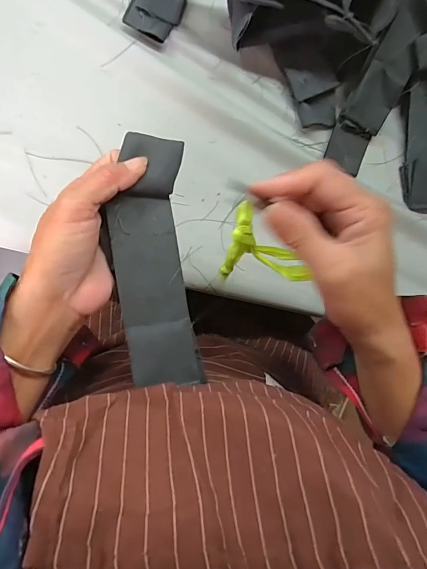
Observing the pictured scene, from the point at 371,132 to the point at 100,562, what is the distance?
42.2 centimetres

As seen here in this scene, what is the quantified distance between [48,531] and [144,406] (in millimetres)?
87

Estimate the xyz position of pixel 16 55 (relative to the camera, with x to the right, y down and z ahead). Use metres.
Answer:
(-0.189, -0.220, 0.368)

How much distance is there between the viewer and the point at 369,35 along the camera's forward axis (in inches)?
13.42

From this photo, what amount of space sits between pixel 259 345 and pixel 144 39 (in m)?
0.35

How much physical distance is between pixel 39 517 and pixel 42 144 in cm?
33.3

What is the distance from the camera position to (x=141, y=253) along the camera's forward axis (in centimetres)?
26.6

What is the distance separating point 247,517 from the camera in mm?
177

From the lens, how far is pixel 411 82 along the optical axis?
385 mm

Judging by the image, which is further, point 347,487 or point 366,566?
point 347,487

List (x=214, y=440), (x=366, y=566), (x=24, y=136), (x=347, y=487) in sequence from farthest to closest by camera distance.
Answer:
(x=24, y=136)
(x=214, y=440)
(x=347, y=487)
(x=366, y=566)

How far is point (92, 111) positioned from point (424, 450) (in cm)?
40.5

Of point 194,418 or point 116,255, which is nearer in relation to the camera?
point 194,418

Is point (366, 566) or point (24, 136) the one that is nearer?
point (366, 566)

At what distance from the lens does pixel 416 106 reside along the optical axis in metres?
0.40

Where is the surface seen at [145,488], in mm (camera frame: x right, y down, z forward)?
(-32, 94, 176)

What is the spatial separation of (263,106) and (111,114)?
15.2 cm

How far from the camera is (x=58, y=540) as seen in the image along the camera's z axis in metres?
0.14

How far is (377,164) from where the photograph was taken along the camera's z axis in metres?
0.41

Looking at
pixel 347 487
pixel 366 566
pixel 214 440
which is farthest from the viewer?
pixel 214 440

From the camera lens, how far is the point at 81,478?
0.17 metres

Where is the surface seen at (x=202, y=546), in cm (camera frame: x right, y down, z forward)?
(-0.4, 10.4, 15.2)

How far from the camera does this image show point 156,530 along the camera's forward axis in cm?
15.5
